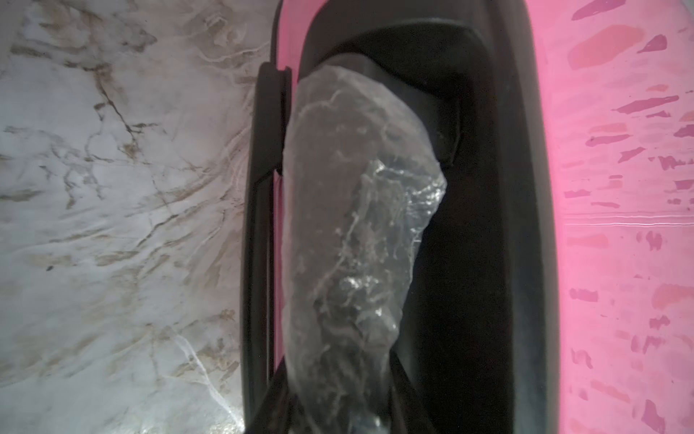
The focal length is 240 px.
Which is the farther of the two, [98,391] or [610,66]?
[610,66]

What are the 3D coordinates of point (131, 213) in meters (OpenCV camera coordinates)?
(-0.176, -0.008, 0.202)

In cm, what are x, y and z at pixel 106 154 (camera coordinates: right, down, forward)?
(-19.1, -5.3, 19.6)

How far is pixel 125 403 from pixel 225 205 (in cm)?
16.9

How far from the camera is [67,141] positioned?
0.611ft

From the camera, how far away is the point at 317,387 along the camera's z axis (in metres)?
0.063

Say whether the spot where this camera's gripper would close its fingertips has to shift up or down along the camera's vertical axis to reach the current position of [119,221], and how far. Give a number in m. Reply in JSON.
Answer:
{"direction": "up", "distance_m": 0.053}

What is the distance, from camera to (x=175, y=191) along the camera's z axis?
21.7 centimetres

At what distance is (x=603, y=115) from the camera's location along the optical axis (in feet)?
1.061

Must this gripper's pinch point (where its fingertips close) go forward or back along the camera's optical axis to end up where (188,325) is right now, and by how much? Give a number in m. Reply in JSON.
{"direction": "forward", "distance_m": 0.122}

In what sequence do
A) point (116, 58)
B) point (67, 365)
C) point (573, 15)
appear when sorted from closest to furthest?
1. point (67, 365)
2. point (116, 58)
3. point (573, 15)

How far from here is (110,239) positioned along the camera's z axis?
0.195 m

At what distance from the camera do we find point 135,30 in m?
0.208

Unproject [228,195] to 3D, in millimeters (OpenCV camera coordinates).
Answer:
(-111, -26, 236)

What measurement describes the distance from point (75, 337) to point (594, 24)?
21.77 inches

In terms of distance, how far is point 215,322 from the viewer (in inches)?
8.93

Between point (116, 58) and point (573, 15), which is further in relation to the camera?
point (573, 15)

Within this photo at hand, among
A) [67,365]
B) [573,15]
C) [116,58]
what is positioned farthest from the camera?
[573,15]

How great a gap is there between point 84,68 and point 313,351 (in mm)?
277

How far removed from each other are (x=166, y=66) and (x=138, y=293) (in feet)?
0.614

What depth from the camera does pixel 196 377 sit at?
0.717 ft

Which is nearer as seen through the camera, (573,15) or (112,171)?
(112,171)

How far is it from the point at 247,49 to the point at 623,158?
1.606 ft

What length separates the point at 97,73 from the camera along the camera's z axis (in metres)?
0.196

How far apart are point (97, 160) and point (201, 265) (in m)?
0.110

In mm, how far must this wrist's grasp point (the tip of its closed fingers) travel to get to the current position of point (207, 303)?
181

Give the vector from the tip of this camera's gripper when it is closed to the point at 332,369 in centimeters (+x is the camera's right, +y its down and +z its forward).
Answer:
(-0.3, -1.5, -3.2)
